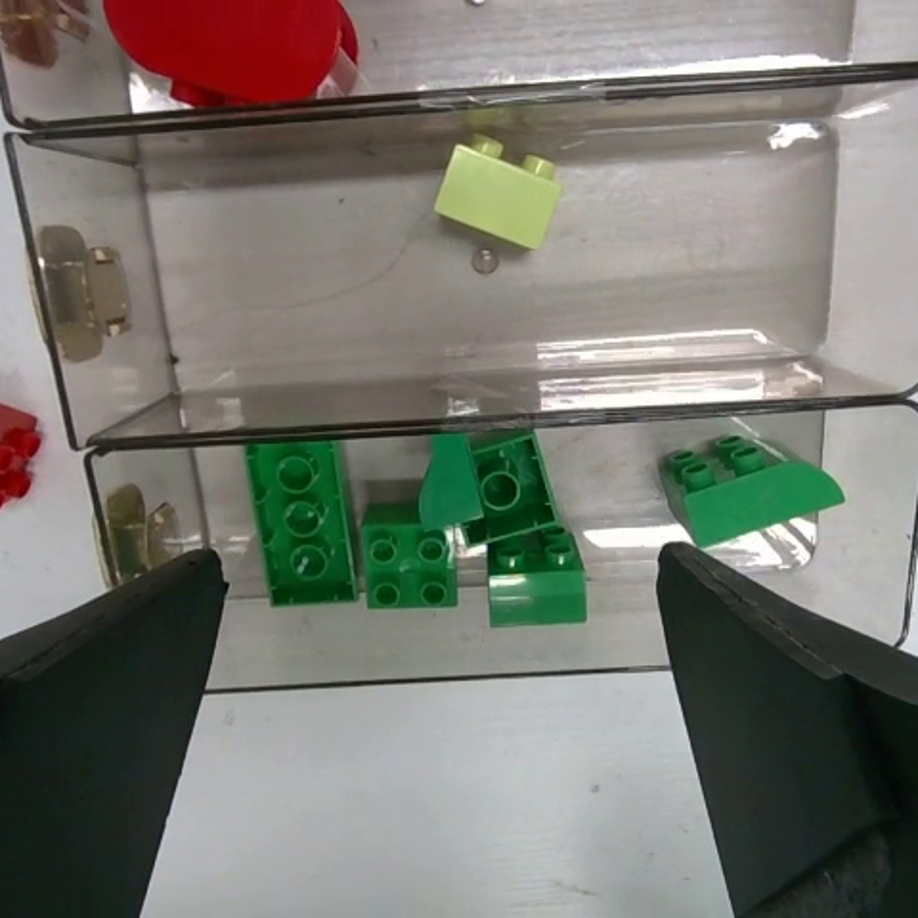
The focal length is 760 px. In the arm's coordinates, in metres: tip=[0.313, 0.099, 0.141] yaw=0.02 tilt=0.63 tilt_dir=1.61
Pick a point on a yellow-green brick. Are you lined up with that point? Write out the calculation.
Yellow-green brick: pixel (505, 199)
Where the gripper would land, going straight down: (452, 467)
Gap right in the picture: about 0.017 m
Gap up in the picture: about 0.076 m
Picture right, in the arm's axes = (cos(yaw), sin(yaw)) = (cos(0.02), sin(0.02)) = (1.000, 0.020)
Picture up, in the arm's axes = (-sin(yaw), cos(yaw)) = (-0.020, 1.000)
Move = gap right * picture right + gap up * picture up = 0.017 * (1.000, 0.020) + 0.076 * (-0.020, 1.000) = (0.015, 0.076) m
Target = tip + move = (0.313, 0.099) + (0.015, 0.076) = (0.328, 0.175) m
Distance to move = sqrt(0.015^2 + 0.076^2) = 0.077 m
Lined up (within 0.02 m)? 0.077 >= 0.02, so no
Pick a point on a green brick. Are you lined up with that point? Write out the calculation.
Green brick: pixel (297, 479)
Where the gripper would land, going straight down: (452, 467)
Gap right in the picture: about -0.053 m
Gap up in the picture: about -0.011 m
Picture right, in the arm's axes = (cos(yaw), sin(yaw)) = (cos(0.02), sin(0.02)) = (1.000, 0.020)
Picture up, in the arm's axes = (-sin(yaw), cos(yaw)) = (-0.020, 1.000)
Move = gap right * picture right + gap up * picture up = -0.053 * (1.000, 0.020) + (-0.011) * (-0.020, 1.000) = (-0.053, -0.012) m
Target = tip + move = (0.313, 0.099) + (-0.053, -0.012) = (0.260, 0.087) m
Distance to move = sqrt((-0.053)^2 + (-0.012)^2) = 0.054 m
Lined up (within 0.02 m)? 0.054 >= 0.02, so no
